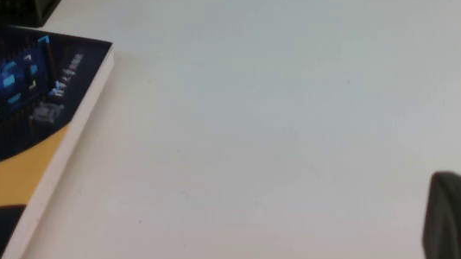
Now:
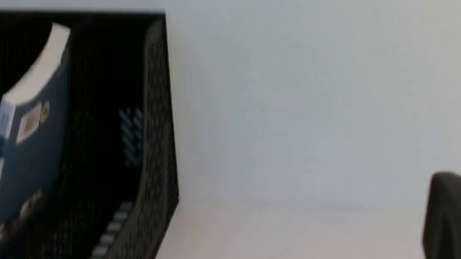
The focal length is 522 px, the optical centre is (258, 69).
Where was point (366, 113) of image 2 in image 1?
out of view
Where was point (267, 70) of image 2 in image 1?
out of view
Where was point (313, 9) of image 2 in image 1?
out of view
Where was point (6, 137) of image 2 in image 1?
out of view
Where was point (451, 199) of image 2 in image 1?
on the gripper
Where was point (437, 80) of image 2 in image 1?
out of view
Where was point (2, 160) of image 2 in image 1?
out of view
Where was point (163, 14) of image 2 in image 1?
out of view
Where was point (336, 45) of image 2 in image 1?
out of view
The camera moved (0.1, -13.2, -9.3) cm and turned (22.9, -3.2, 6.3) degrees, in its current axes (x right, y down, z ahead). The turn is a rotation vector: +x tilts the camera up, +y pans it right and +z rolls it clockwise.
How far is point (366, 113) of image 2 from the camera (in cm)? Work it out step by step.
Same point in image 1: out of view, so can't triangulate
Estimated depth ≈ 63.1 cm
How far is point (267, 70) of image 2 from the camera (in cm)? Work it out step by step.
Same point in image 1: out of view, so can't triangulate
Estimated depth ≈ 62.3 cm
